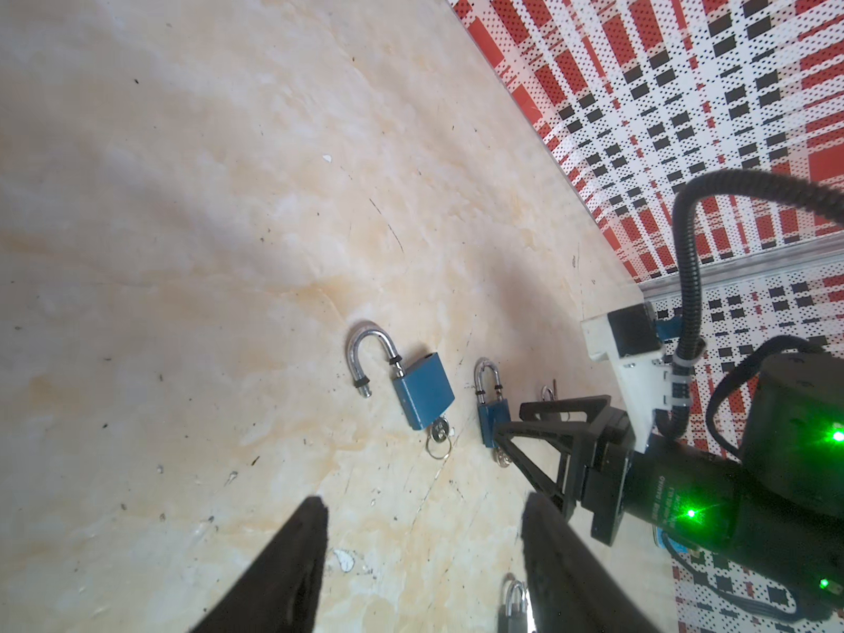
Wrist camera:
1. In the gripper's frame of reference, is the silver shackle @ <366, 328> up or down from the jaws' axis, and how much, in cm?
Down 3.5cm
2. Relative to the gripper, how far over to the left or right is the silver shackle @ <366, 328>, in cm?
Left 3.9cm
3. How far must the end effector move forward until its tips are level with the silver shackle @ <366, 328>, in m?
0.161m
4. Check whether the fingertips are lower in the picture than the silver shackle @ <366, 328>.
Yes
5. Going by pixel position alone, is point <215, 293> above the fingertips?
Yes
